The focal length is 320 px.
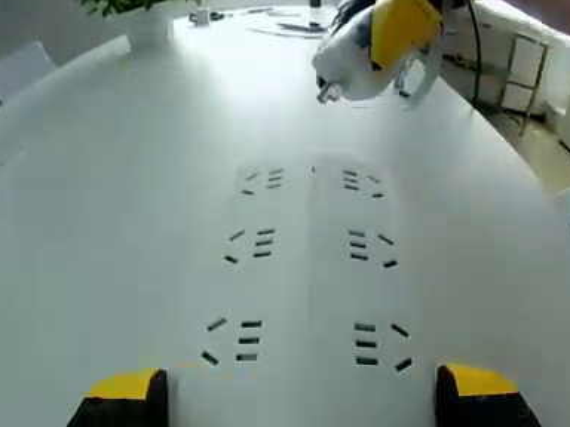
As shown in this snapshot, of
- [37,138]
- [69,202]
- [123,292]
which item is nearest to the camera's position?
[123,292]

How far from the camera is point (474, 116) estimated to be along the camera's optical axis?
300 mm

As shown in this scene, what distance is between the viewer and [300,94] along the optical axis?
1.109 ft

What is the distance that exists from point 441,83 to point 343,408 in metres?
0.441

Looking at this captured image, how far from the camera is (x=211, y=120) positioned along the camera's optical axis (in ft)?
0.976

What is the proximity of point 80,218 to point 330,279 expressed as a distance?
0.628 feet

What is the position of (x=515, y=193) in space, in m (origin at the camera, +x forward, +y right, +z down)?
(0.196, 0.179, -0.018)

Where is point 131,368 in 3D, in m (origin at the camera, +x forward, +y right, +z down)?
(0.119, -0.071, 0.070)

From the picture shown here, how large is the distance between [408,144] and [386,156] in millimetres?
32

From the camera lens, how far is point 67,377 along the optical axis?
0.112 m

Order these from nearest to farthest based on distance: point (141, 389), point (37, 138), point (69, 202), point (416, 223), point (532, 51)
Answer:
point (141, 389) → point (416, 223) → point (69, 202) → point (37, 138) → point (532, 51)

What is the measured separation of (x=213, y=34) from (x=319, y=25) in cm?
29.3

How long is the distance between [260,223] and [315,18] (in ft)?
3.354

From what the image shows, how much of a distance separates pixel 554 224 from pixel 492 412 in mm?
185

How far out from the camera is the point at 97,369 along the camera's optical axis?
0.384 feet

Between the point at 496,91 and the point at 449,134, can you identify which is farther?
the point at 496,91

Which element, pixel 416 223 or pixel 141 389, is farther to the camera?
pixel 416 223

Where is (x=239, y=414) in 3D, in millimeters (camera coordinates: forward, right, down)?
(79, -14, 60)

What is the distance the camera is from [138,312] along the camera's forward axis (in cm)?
14.2

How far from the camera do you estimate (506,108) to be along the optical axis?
78.81 inches

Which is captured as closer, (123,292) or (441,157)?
(123,292)

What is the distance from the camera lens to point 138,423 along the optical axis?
2.57 inches

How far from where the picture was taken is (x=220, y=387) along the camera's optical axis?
8.7 cm
